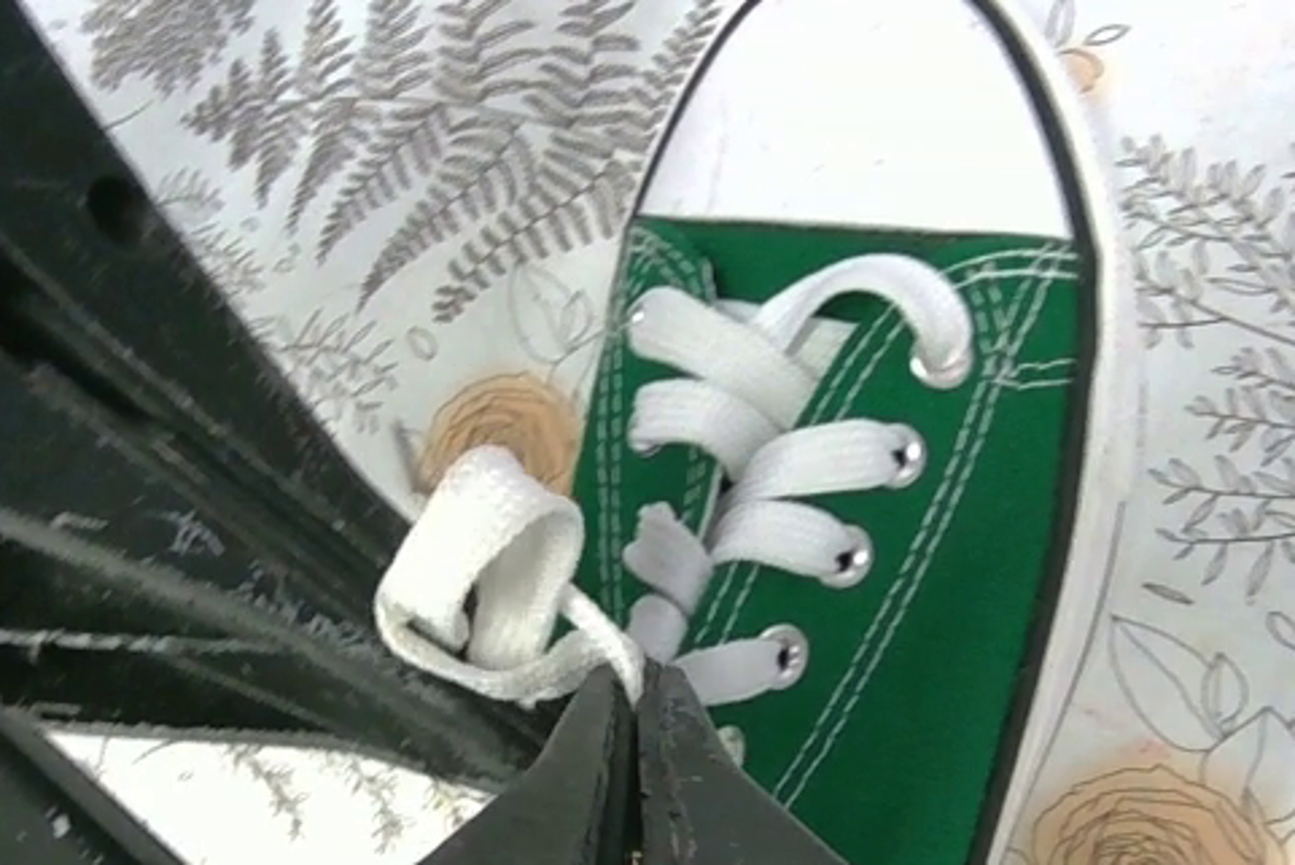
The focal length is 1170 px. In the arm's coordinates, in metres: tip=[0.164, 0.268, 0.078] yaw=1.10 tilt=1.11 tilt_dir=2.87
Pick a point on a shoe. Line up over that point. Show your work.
Shoe: pixel (835, 537)
Where the gripper would land: (789, 721)
Error right in the picture ≈ 0.020 m
Error up in the picture ≈ 0.025 m
Picture right, in the arm's axes = (cos(yaw), sin(yaw)) = (cos(1.10), sin(1.10)) = (0.454, 0.891)
Picture up, in the arm's axes = (-sin(yaw), cos(yaw)) = (-0.891, 0.454)
Move = error right × picture right + error up × picture up = 0.020 × (0.454, 0.891) + 0.025 × (-0.891, 0.454) = (-0.013, 0.029) m
New position = tip + move = (0.164, 0.268) + (-0.013, 0.029) = (0.151, 0.297) m
Distance to move = √((-0.013)² + 0.029²) = 0.032 m
Lined up before moving (within 0.02 m)? 0.032 ≥ 0.02, so no
